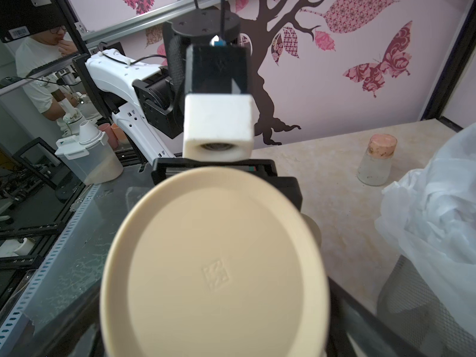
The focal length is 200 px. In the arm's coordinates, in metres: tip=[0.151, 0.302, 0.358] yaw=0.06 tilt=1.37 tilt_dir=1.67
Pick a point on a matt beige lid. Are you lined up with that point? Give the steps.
Matt beige lid: at (215, 283)
Going straight down, the gripper lands at: (214, 285)
Error right in the picture: about 0.005 m
Error up in the picture: about -0.011 m
Picture right, in the arm's axes = (cos(yaw), sin(yaw)) = (cos(0.06), sin(0.06)) = (0.998, 0.060)
Picture up, in the arm's axes = (-sin(yaw), cos(yaw)) = (-0.060, 0.998)
Move = error right * picture right + error up * picture up = 0.005 * (0.998, 0.060) + (-0.011) * (-0.060, 0.998) = (0.006, -0.011) m
Goal = tip + move = (0.151, 0.302) + (0.006, -0.011) = (0.157, 0.291) m
Distance to move = sqrt(0.006^2 + (-0.011)^2) = 0.013 m
Lined up (within 0.02 m)? 0.013 < 0.02, so yes
